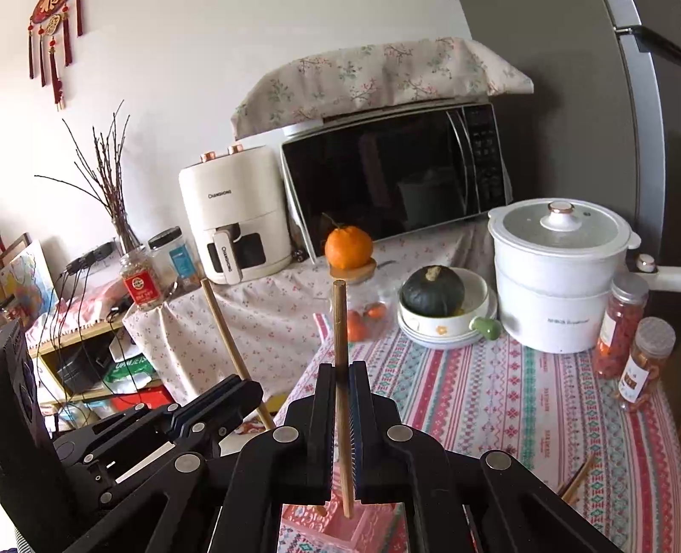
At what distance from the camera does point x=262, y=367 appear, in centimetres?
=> 78.2 cm.
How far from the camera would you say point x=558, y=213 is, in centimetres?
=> Its depth is about 37.0 cm.
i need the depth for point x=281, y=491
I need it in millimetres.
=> It's roughly 61 mm from the lens.
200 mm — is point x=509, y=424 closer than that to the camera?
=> No.
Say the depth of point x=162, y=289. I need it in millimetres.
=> Estimated at 710 mm.
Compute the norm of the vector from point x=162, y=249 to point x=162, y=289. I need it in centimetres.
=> Best guess: 10.6 cm.
